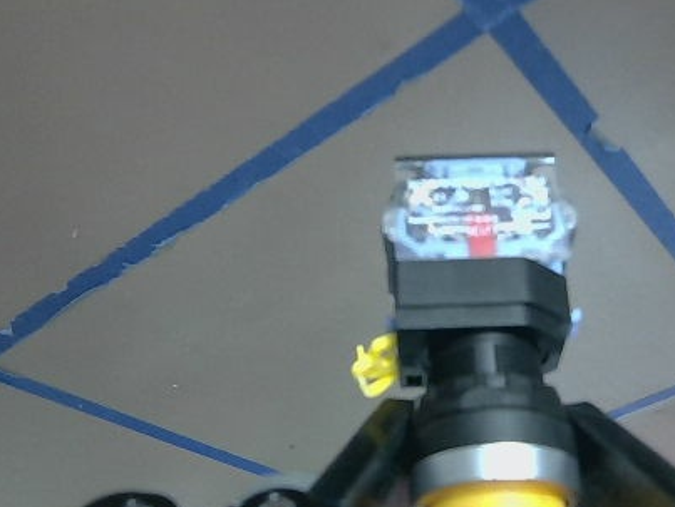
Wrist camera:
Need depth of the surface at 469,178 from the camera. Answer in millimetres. Roughly 149 mm.
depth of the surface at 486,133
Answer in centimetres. Roughly 21.5 cm.
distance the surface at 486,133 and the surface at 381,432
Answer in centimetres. Roughly 11.0 cm.
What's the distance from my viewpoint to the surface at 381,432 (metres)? Roughly 0.133 m.
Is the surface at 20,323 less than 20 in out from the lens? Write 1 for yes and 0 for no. 1
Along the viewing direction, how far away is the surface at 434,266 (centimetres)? Roughly 13.9 cm.
